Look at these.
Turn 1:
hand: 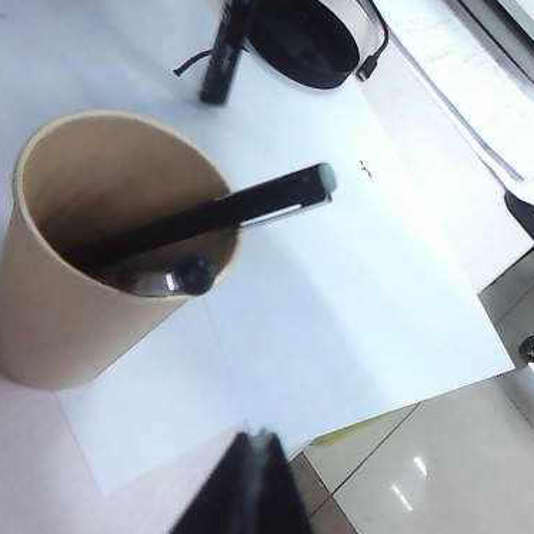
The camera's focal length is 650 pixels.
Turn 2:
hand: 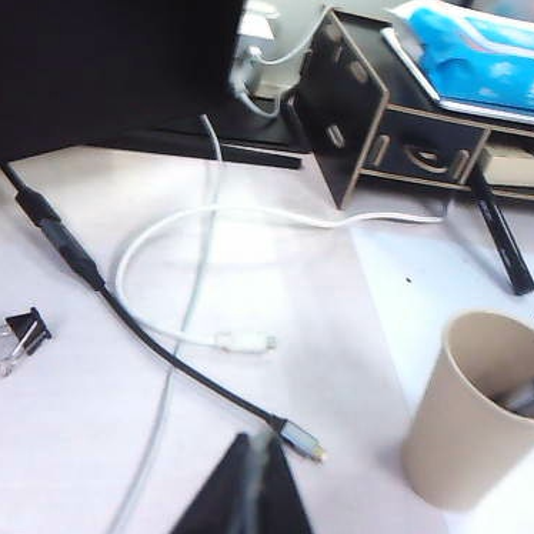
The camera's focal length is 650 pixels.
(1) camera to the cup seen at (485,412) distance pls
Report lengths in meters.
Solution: About 0.308 m
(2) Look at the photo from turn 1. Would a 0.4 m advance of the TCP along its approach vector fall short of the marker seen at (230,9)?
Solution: No
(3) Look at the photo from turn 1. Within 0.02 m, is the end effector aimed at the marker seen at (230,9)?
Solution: No
